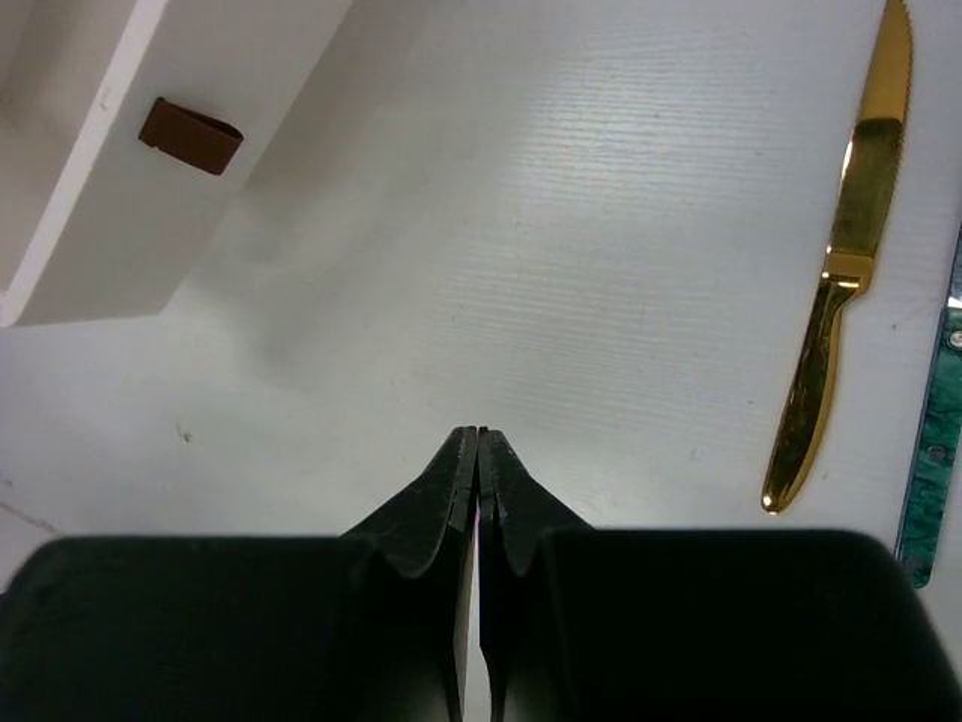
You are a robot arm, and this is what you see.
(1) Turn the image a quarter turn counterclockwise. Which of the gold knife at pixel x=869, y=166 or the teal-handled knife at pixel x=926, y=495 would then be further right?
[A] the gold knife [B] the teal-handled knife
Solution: [B]
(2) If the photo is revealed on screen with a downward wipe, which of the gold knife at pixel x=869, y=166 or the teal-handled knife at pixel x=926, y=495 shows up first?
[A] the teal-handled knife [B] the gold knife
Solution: [B]
